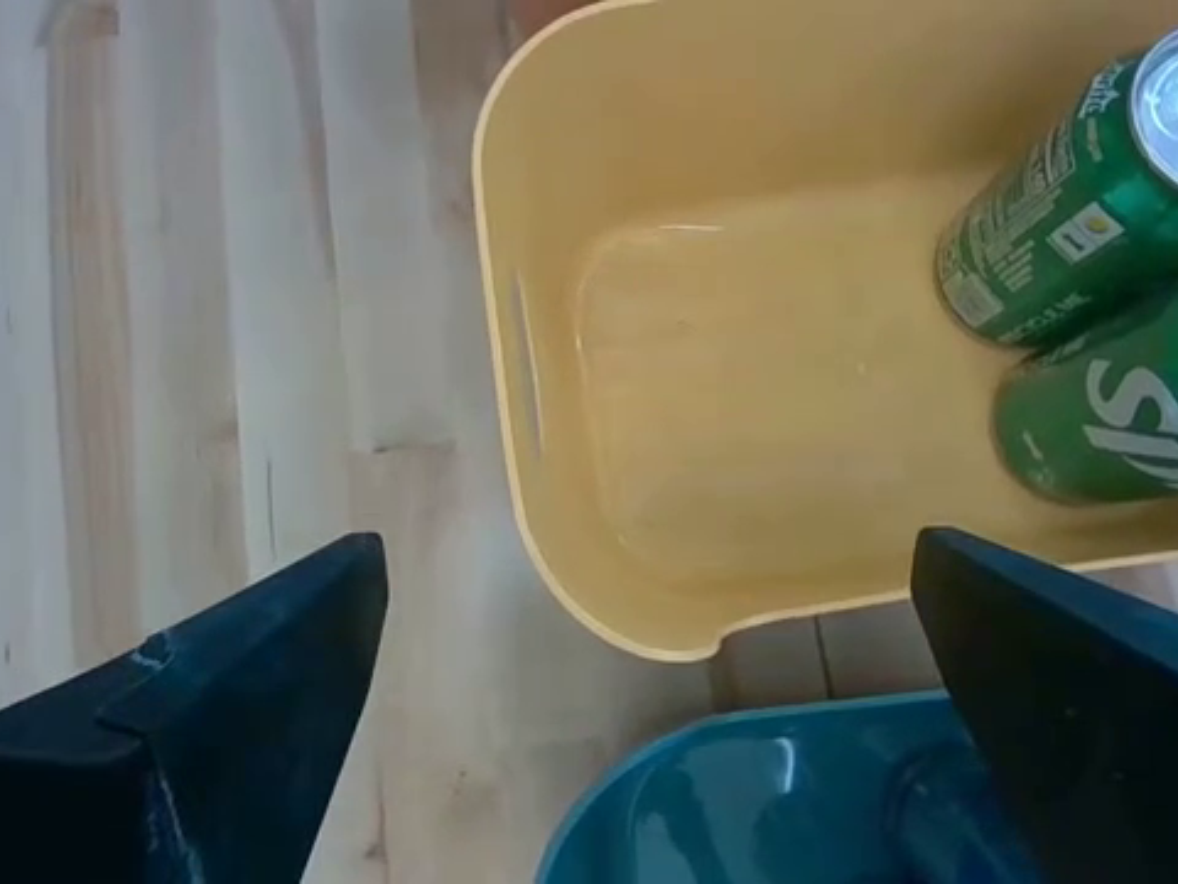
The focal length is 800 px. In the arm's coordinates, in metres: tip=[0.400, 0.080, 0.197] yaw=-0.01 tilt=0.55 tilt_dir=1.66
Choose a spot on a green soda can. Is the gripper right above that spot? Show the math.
Green soda can: pixel (1152, 406)
Where the gripper would land: (653, 580)
Offset right in the picture ≈ 0.141 m
Offset up in the picture ≈ 0.046 m
Picture right, in the arm's axes = (cos(yaw), sin(yaw)) = (cos(-0.01), sin(-0.01)) = (1.000, -0.010)
Picture up, in the arm's axes = (-sin(yaw), cos(yaw)) = (0.010, 1.000)
Move = offset right · picture right + offset up · picture up = 0.141 · (1.000, -0.010) + 0.046 · (0.010, 1.000) = (0.141, 0.045) m
Target = tip + move = (0.400, 0.080) + (0.141, 0.045) = (0.541, 0.125) m
Distance to move = √(0.141² + 0.045²) = 0.148 m
Lined up (within 0.02 m)? 0.148 ≥ 0.02, so no
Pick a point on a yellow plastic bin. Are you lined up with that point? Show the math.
Yellow plastic bin: pixel (796, 418)
Where the gripper would land: (653, 580)
Offset right in the picture ≈ 0.058 m
Offset up in the picture ≈ 0.064 m
Picture right, in the arm's axes = (cos(yaw), sin(yaw)) = (cos(-0.01), sin(-0.01)) = (1.000, -0.010)
Picture up, in the arm's axes = (-sin(yaw), cos(yaw)) = (0.010, 1.000)
Move = offset right · picture right + offset up · picture up = 0.058 · (1.000, -0.010) + 0.064 · (0.010, 1.000) = (0.059, 0.063) m
Target = tip + move = (0.400, 0.080) + (0.059, 0.063) = (0.459, 0.143) m
Distance to move = √(0.059² + 0.063²) = 0.086 m
Lined up (within 0.02 m)? 0.086 ≥ 0.02, so no
